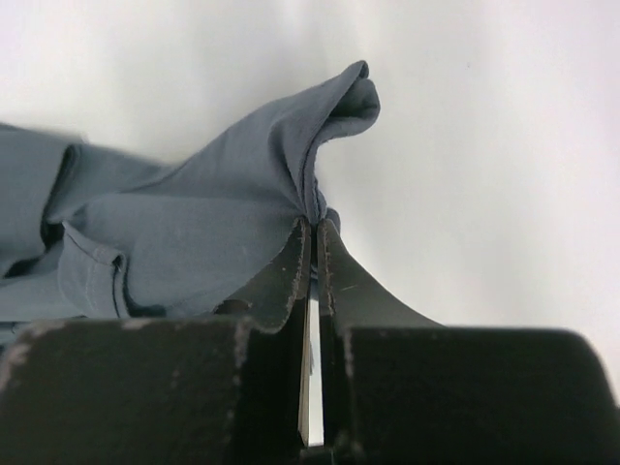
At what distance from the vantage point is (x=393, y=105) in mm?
318

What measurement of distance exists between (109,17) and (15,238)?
21.5 cm

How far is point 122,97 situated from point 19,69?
106 millimetres

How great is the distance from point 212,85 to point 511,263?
0.30 meters

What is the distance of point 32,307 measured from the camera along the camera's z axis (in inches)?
11.35

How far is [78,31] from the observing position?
0.35 metres

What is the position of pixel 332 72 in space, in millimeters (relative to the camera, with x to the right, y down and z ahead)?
(21, -145, 322)

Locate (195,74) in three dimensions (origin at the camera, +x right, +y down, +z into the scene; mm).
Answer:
(-101, -150, 336)

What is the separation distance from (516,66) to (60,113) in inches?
16.06

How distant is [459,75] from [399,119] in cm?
6.2

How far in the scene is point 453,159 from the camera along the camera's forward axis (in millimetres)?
314

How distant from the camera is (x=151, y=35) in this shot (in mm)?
340

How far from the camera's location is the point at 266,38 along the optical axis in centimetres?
32.8

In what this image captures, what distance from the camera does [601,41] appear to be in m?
0.30

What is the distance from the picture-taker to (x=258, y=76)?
0.33 metres

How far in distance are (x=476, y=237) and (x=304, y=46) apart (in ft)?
0.72

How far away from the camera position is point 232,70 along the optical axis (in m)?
0.33

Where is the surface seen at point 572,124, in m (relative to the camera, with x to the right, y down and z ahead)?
(0.217, -0.096, 0.303)
